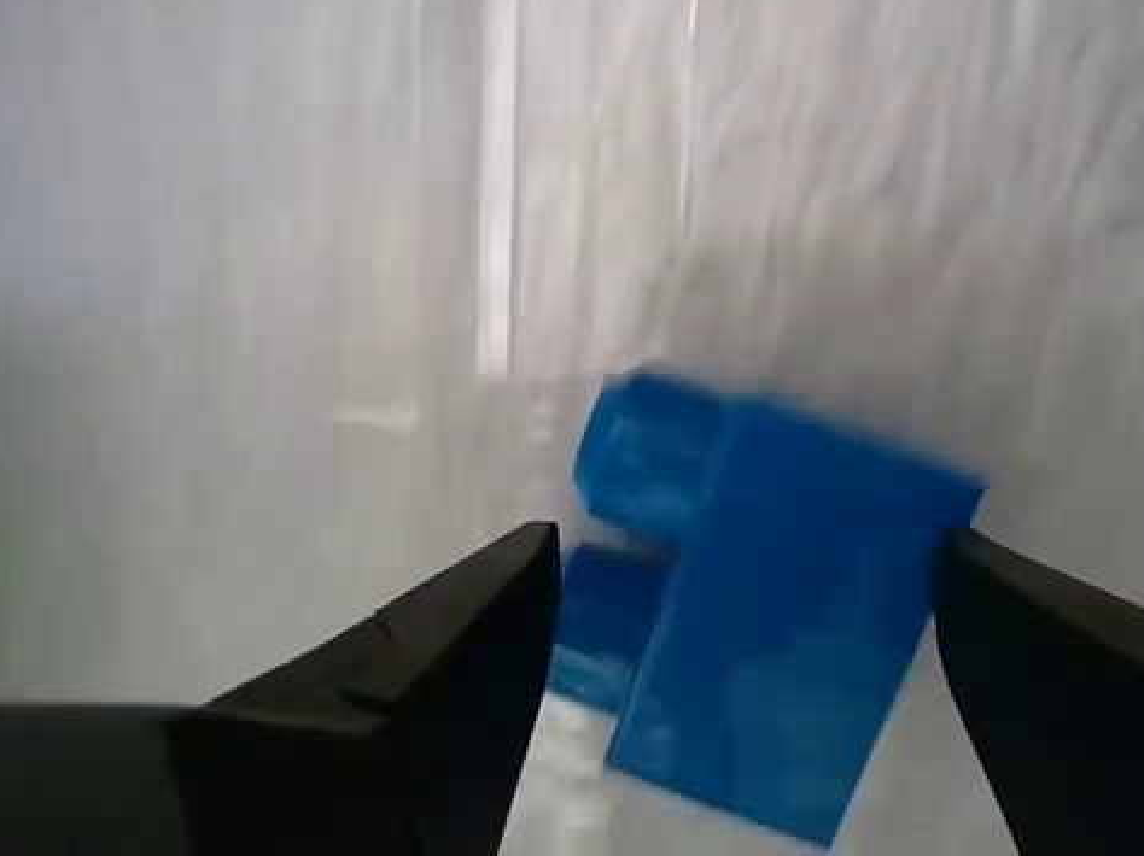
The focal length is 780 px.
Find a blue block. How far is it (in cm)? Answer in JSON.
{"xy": [795, 509], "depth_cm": 11.0}
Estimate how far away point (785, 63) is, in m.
0.129
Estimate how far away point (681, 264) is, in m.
0.134
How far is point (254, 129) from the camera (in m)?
0.137
